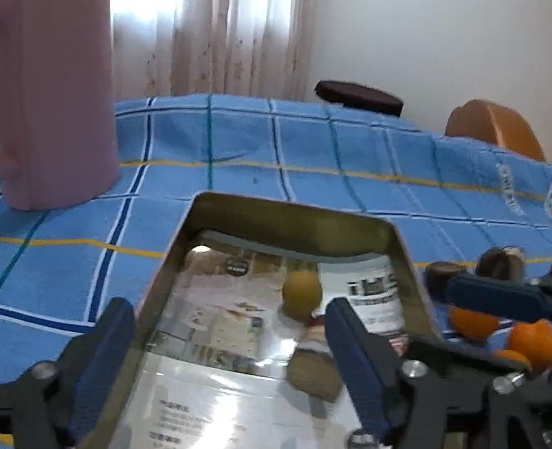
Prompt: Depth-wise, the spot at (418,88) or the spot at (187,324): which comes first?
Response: spot at (187,324)

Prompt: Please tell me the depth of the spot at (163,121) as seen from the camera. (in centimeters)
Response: 37.8

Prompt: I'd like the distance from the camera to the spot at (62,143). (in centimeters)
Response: 24.1

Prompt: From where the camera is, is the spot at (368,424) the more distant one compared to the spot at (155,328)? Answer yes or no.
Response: no

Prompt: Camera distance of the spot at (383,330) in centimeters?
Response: 20.3

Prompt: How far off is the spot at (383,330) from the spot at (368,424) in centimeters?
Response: 13.8

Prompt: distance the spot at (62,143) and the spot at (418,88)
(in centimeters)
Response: 256.5

